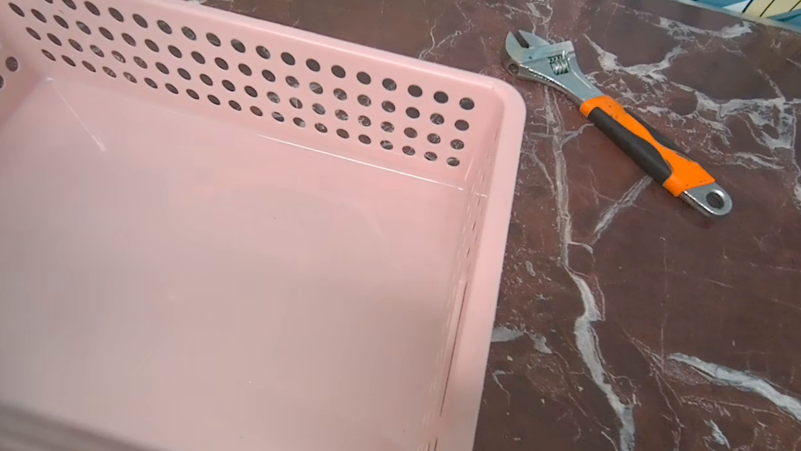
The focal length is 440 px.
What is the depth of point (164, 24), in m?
0.249
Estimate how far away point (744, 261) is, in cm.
29.8
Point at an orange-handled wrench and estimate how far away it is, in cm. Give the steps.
Location: (538, 61)
Endpoints: (509, 33), (731, 201)
Apparent size = √((731 - 509)² + (201 - 33)²) = 278 px
Real size ≈ 20.2 cm
Depth = focal length × real size / apparent size = 440 × 20.2 / 278 = 32.0 cm
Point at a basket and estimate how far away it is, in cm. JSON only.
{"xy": [151, 245], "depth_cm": 26.7}
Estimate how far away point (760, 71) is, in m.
0.377
